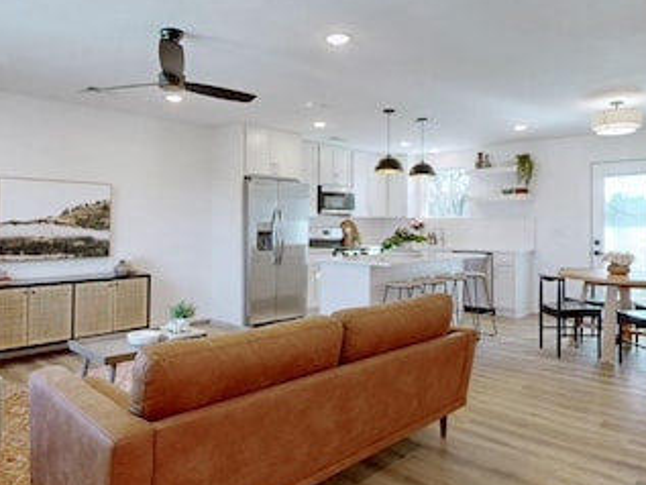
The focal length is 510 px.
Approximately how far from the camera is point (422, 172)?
6.07 m

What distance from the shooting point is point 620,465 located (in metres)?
2.89

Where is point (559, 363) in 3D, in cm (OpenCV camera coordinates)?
(219, 112, 490)

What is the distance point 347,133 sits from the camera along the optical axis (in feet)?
22.3

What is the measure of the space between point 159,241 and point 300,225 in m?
1.84

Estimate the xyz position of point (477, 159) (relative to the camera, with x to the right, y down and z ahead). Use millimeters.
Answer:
(2336, -1266, 7822)

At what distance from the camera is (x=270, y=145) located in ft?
21.2

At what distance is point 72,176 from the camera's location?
529 centimetres

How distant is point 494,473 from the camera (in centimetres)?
278

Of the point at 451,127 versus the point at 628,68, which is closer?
the point at 628,68

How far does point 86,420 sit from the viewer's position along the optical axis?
172 cm

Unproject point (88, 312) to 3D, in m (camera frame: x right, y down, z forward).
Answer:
(-2.35, 0.69, 5.09)

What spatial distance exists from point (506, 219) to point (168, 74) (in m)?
6.06

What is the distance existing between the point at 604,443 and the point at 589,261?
4306 mm

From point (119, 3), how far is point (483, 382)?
3828 mm

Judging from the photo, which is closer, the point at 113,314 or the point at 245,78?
the point at 245,78

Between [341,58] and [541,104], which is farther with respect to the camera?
[541,104]

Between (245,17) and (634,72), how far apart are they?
314 centimetres

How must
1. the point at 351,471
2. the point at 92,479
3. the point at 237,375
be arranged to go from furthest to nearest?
the point at 351,471, the point at 237,375, the point at 92,479

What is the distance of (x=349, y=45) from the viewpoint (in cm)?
348

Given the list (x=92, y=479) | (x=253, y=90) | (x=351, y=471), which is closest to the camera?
(x=92, y=479)

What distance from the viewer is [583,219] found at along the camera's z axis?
6.99m

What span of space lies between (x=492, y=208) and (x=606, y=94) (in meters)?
3.28
